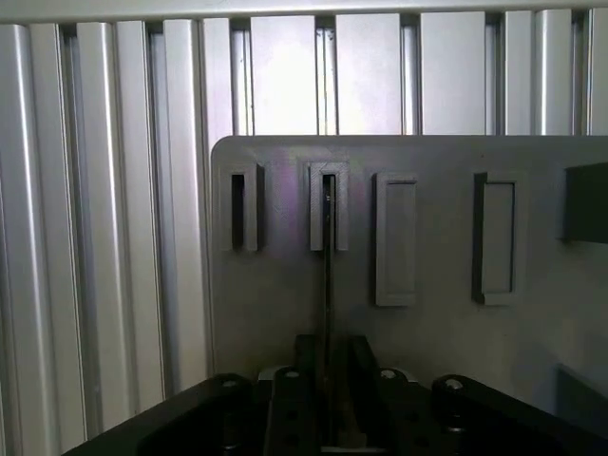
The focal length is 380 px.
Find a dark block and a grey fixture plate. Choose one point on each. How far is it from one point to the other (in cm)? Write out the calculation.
Dark block: pixel (584, 203), depth ≈ 15.7 cm
Grey fixture plate: pixel (286, 324), depth ≈ 17.2 cm
Gap in the image plane ≈ 13.9 cm
Depth gap = 17.2 - 15.7 = 1.5 cm
Straight-line distance = √(gap in the image plane² + depth gap²) = √(13.9² + 1.5²) = 14.0 cm
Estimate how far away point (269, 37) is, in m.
0.172
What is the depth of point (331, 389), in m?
0.164
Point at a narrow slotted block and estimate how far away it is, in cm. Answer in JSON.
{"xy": [328, 203], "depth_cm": 15.2}
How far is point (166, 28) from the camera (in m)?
0.172
